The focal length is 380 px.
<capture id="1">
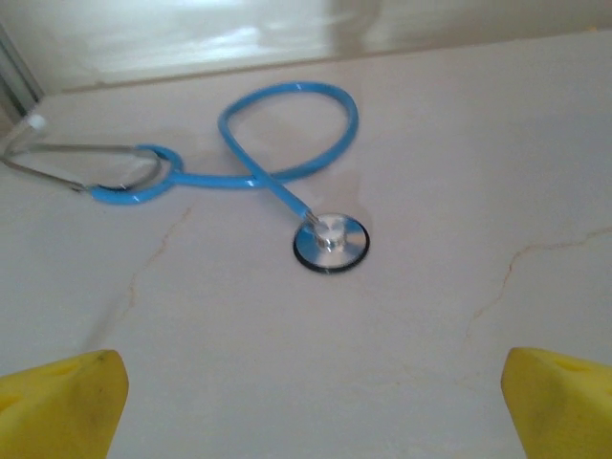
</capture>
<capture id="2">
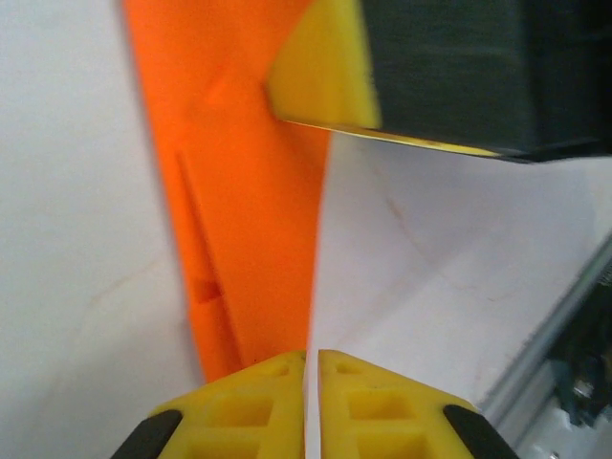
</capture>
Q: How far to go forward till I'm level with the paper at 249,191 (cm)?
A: 3.5
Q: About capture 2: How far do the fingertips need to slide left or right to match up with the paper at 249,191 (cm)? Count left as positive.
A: 1.9
